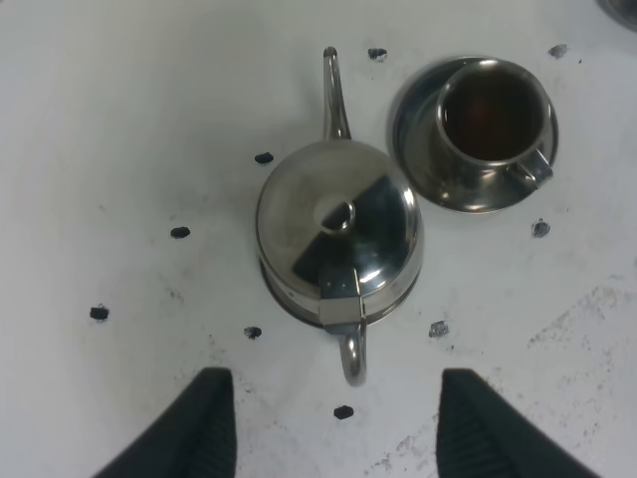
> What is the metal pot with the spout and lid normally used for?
Brewing and pouring tea
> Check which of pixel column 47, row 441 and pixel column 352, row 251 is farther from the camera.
Pixel column 47, row 441.
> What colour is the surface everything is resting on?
The surface is white with some dark marks.
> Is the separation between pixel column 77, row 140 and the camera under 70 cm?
Yes.
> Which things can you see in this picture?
I can see a metal teapot, a metal cup on a saucer, a pale surface with dark spots, part of another metal object at the corner, and two dark gripper fingers.
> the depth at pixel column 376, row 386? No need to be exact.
About 33 cm.
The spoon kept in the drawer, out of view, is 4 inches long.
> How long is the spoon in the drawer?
4 inches
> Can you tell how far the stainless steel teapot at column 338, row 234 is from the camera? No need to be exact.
About 26 cm.
